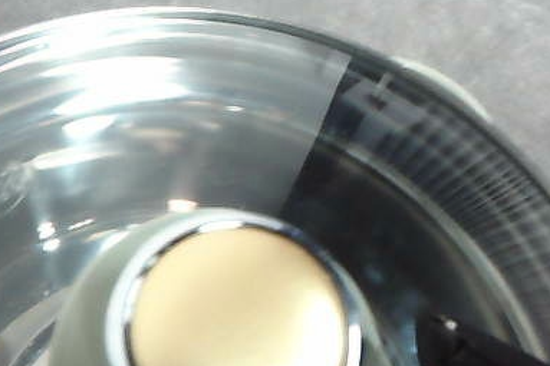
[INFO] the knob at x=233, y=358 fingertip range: 16 millimeters
